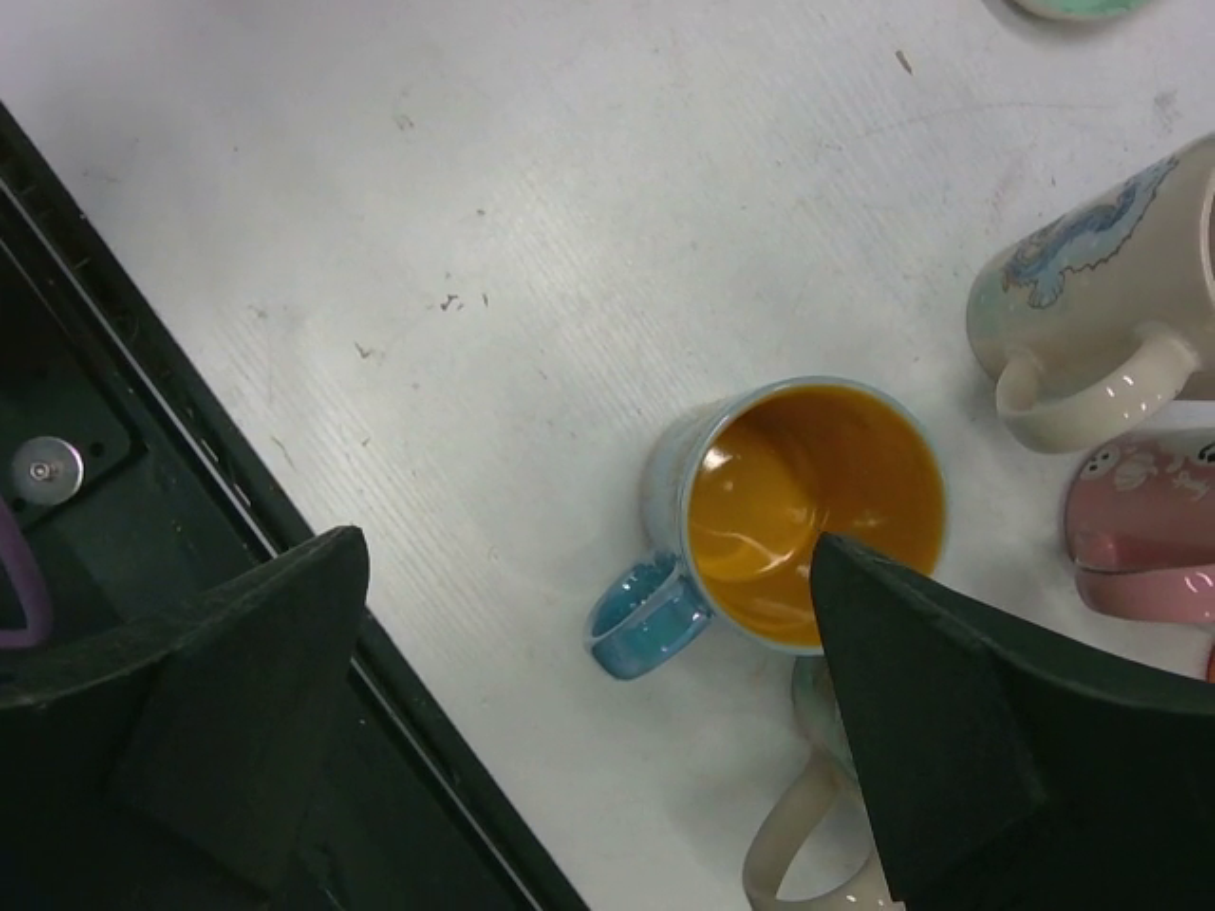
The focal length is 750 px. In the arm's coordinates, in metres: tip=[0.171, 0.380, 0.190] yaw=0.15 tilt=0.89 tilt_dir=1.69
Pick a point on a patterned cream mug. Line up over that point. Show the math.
Patterned cream mug: at (1102, 304)
Spot straight below the gripper: (576, 505)
Gap right in the image ≈ 0.174 m
Gap up in the image ≈ 0.073 m
Image right, in the arm's axes = (cos(yaw), sin(yaw)) = (cos(0.15), sin(0.15)) = (0.989, 0.149)
Image up, in the arm's axes = (-sin(yaw), cos(yaw)) = (-0.149, 0.989)
Move = gap right × image right + gap up × image up = 0.174 × (0.989, 0.149) + 0.073 × (-0.149, 0.989) = (0.161, 0.098) m
New position = tip + move = (0.171, 0.380) + (0.161, 0.098) = (0.332, 0.478) m
Distance to move = √(0.161² + 0.098²) = 0.188 m
Lined up to begin with (within 0.02 m)? 0.188 ≥ 0.02, so no
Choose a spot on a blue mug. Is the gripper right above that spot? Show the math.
Blue mug: at (798, 503)
Spot straight below the gripper: (576, 505)
Gap right in the image ≈ 0.097 m
Gap up in the image ≈ 0.001 m
Image right, in the arm's axes = (cos(yaw), sin(yaw)) = (cos(0.15), sin(0.15)) = (0.989, 0.149)
Image up, in the arm's axes = (-sin(yaw), cos(yaw)) = (-0.149, 0.989)
Move = gap right × image right + gap up × image up = 0.097 × (0.989, 0.149) + 0.001 × (-0.149, 0.989) = (0.096, 0.015) m
New position = tip + move = (0.171, 0.380) + (0.096, 0.015) = (0.267, 0.395) m
Distance to move = √(0.096² + 0.015²) = 0.097 m
Lined up (within 0.02 m)? 0.097 ≥ 0.02, so no
